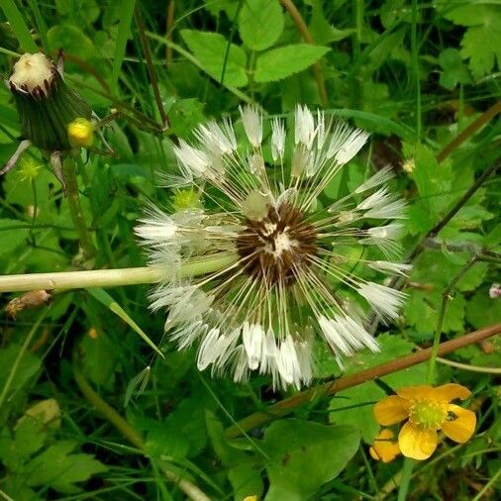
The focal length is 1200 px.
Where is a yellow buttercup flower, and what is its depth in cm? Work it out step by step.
Pixel: (427, 417)
Endpoints: (376, 419), (475, 416)
Apparent size = sqrt((475 - 376)**2 + (419 - 416)**2) = 99 px
Physical size ~ 2.0 cm
Depth = focal length * physical size / apparent size = 1200 * 2.0 / 99 = 24.2 cm
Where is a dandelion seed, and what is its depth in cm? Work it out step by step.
Pixel: (272, 249)
Endpoints: (245, 379), (298, 106)
Apparent size = sqrt((298 - 245)**2 + (379 - 106)**2) = 278 px
Physical size ~ 5.2 cm
Depth = focal length * physical size / apparent size = 1200 * 5.2 / 278 = 22.4 cm
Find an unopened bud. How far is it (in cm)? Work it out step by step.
Pixel: (45, 102)
Endpoints: (25, 53), (63, 150)
Apparent size = sqrt((63 - 25)**2 + (150 - 53)**2) = 104 px
Physical size ~ 1.8 cm
Depth = focal length * physical size / apparent size = 1200 * 1.8 / 104 = 20.8 cm
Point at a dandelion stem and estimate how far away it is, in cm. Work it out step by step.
Pixel: (76, 207)
Endpoints: (65, 158), (89, 258)
Apparent size = sqrt((89 - 65)**2 + (258 - 158)**2) = 103 px
Physical size ~ 2.1 cm
Depth = focal length * physical size / apparent size = 1200 * 2.1 / 103 = 24.5 cm
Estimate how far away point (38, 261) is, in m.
0.27
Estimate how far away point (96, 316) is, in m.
0.27
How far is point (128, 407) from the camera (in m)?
0.27
